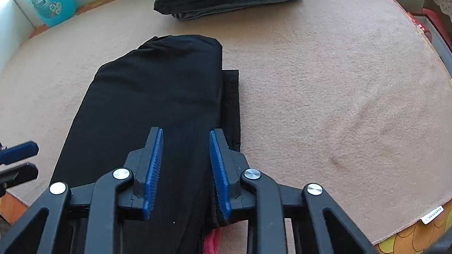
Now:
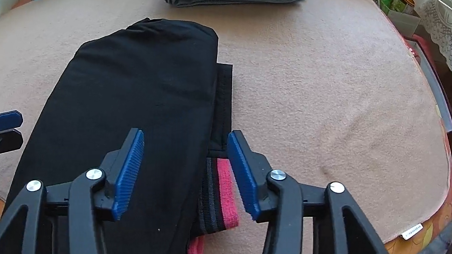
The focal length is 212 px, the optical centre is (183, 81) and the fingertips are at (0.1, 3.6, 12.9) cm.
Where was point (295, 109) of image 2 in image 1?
[301, 104]
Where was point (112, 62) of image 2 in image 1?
[126, 81]
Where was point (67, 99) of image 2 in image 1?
[90, 117]
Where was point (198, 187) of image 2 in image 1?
[209, 185]
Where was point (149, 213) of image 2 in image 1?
[167, 211]
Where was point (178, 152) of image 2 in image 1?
[190, 155]
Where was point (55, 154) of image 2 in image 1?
[84, 167]
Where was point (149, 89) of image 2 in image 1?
[161, 101]
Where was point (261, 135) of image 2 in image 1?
[269, 133]
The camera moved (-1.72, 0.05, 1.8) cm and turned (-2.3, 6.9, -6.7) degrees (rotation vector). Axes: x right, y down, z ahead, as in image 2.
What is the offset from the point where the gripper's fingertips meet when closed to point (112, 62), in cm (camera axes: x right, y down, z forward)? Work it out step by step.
Match in image 1: (126, 81)
Lens distortion: too large to triangulate
Estimated depth ≈ 20.8 cm
Right of the camera ≈ -7.3 cm
Down from the camera ≈ -1.9 cm
From the fingertips = (right, down, depth) - fingertips = (-7.3, -1.9, 20.8) - (0.1, 3.6, 12.9) = (-7.4, -5.5, 7.9) cm
Between the fingers? no
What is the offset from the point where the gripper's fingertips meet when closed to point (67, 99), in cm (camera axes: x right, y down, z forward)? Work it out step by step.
Match in image 1: (90, 117)
Lens distortion: too large to triangulate
Estimated depth ≈ 18.8 cm
Right of the camera ≈ -11.6 cm
Down from the camera ≈ 1.8 cm
From the fingertips = (right, down, depth) - fingertips = (-11.6, 1.8, 18.8) - (0.1, 3.6, 12.9) = (-11.7, -1.8, 5.9) cm
Between the fingers? no
